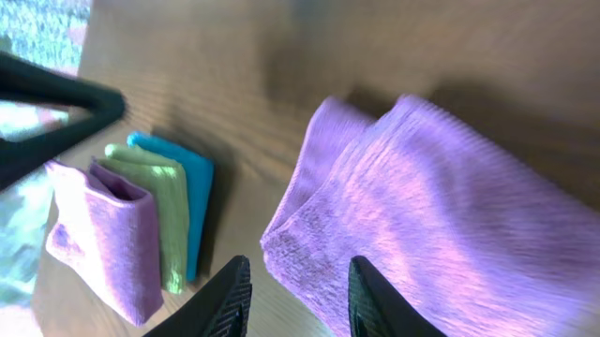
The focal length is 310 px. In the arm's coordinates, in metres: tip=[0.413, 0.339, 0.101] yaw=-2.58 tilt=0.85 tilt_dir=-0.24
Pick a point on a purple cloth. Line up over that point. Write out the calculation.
Purple cloth: at (103, 237)
Spot straight below the gripper: (390, 252)
Error right in the image ≈ -0.215 m
Error up in the image ≈ -0.002 m
Image right, in the arm's axes = (cos(yaw), sin(yaw)) = (cos(-2.58), sin(-2.58)) = (-0.846, -0.533)
Image up, in the arm's axes = (-sin(yaw), cos(yaw)) = (0.533, -0.846)
Move = error right × image right + error up × image up = -0.215 × (-0.846, -0.533) + (-0.002) × (0.533, -0.846) = (0.181, 0.116) m
Target = tip + move = (0.413, 0.339) + (0.181, 0.116) = (0.594, 0.455) m
Distance to move = √(0.181² + 0.116²) = 0.215 m
Lined up to begin with (within 0.02 m)? 0.215 ≥ 0.02, so no
